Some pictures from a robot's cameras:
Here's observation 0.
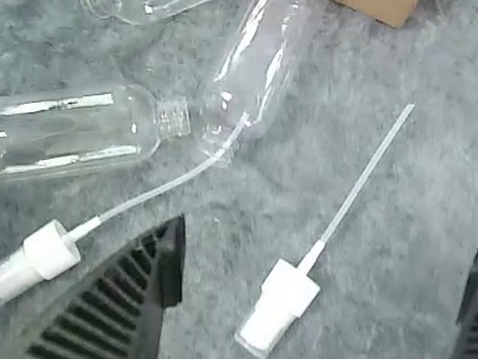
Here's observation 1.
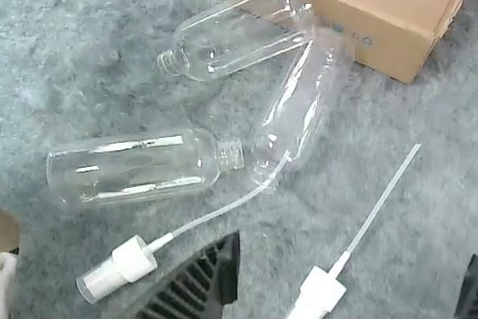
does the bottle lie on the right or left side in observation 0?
Left
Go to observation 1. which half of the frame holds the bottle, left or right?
Left
